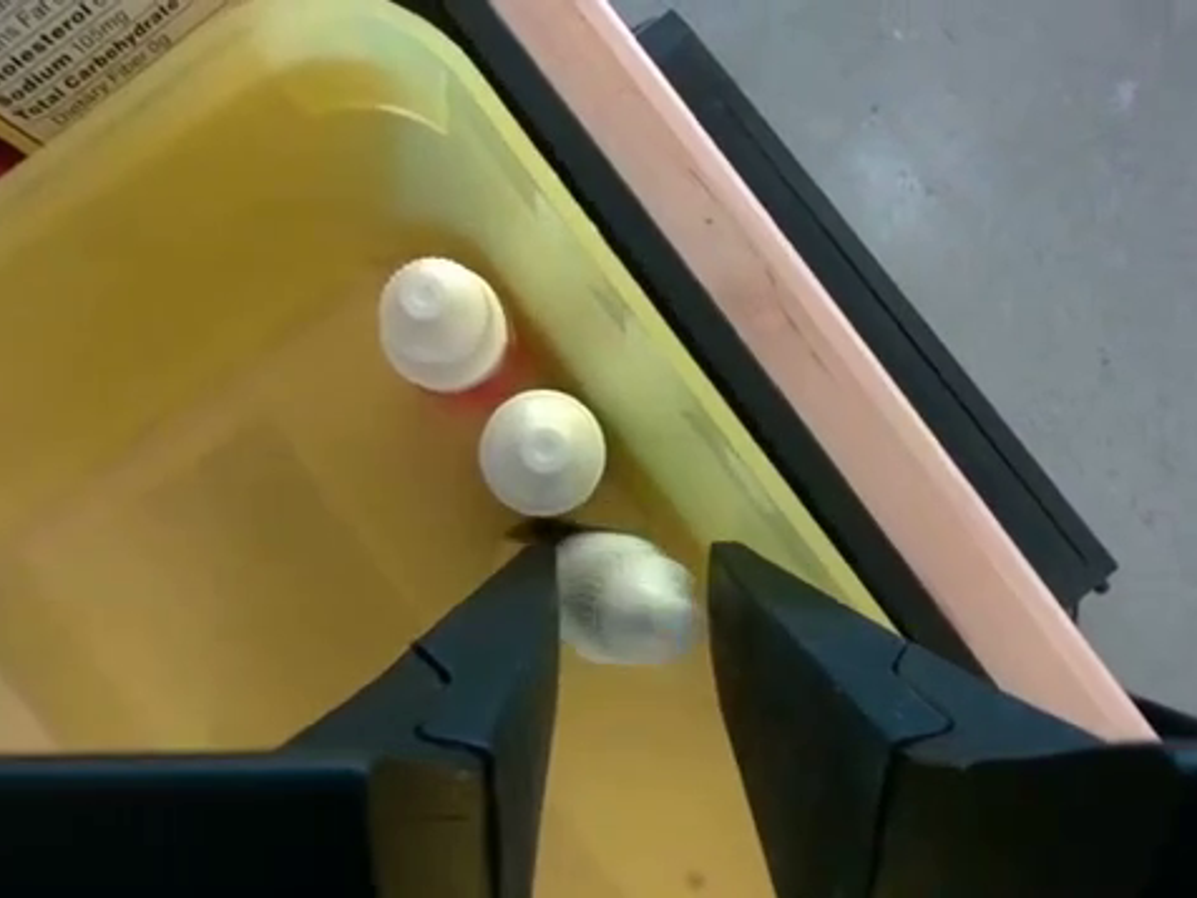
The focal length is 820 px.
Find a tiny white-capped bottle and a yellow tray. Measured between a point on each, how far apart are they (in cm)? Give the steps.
Tiny white-capped bottle: at (544, 454), depth: about 10.3 cm
Yellow tray: at (137, 516), depth: about 14.3 cm
Difference in the image plane: about 7.4 cm
Depth difference = 14.3 - 10.3 = 4.0 cm
Straight-line distance = sqrt(difference in the image plane^2 + depth difference^2) = sqrt(7.4^2 + 4.0^2) = 8.4 cm
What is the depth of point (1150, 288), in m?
1.003
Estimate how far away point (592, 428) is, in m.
0.107
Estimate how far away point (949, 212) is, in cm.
100.0
